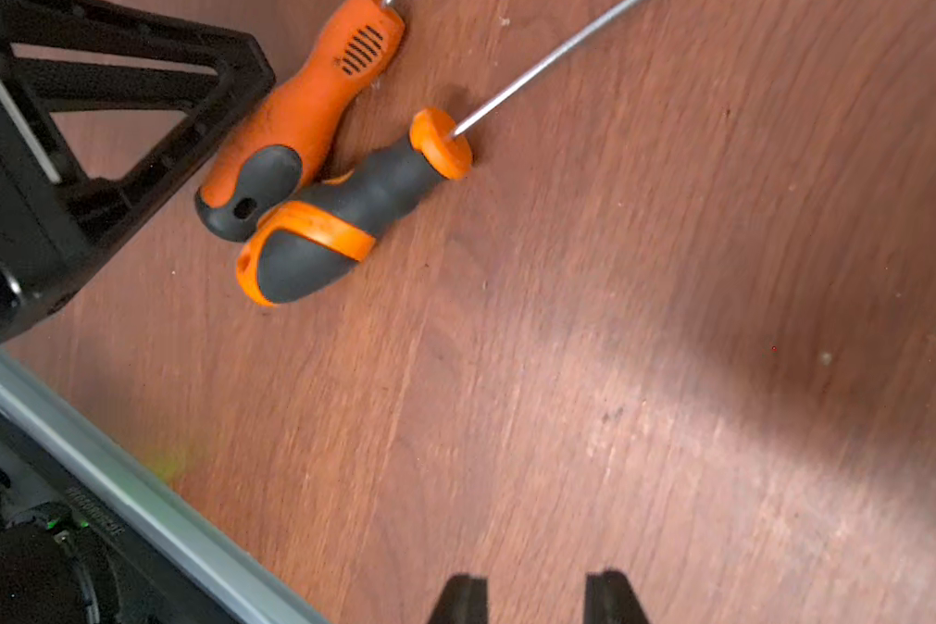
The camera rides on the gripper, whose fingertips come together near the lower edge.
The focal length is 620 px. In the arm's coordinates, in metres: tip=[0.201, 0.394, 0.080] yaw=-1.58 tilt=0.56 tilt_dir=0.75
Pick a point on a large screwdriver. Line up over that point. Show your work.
Large screwdriver: at (319, 230)
Where the gripper would land: (652, 456)
Error right in the image ≈ -0.091 m
Error up in the image ≈ 0.052 m
Image right, in the arm's axes = (cos(yaw), sin(yaw)) = (cos(-1.58), sin(-1.58)) = (-0.009, -1.000)
Image up, in the arm's axes = (-sin(yaw), cos(yaw)) = (1.000, -0.009)
Move = error right * image right + error up * image up = -0.091 * (-0.009, -1.000) + 0.052 * (1.000, -0.009) = (0.053, 0.091) m
New position = tip + move = (0.201, 0.394) + (0.053, 0.091) = (0.254, 0.485) m
Distance to move = sqrt(0.053^2 + 0.091^2) = 0.105 m
Lined up before the move (within 0.02 m)? 0.105 >= 0.02, so no
